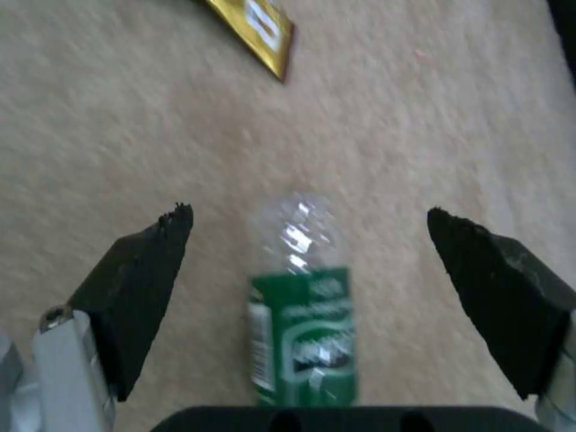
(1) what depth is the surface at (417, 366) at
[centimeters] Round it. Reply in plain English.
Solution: The surface at (417, 366) appears at a camera distance of 27cm.
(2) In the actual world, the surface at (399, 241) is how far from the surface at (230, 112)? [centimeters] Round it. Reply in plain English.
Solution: The real-world distance between the surface at (399, 241) and the surface at (230, 112) is approximately 18cm.
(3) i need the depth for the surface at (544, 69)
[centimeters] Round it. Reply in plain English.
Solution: The surface at (544, 69) has a depth from the camera of 53cm.
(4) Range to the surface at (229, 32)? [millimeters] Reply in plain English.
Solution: From where the picture was taken, the surface at (229, 32) is about 240mm away.
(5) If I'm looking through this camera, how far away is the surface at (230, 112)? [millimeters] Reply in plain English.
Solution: Measured from the camera, the surface at (230, 112) is 227mm away.
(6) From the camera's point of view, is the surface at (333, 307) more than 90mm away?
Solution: Yes.
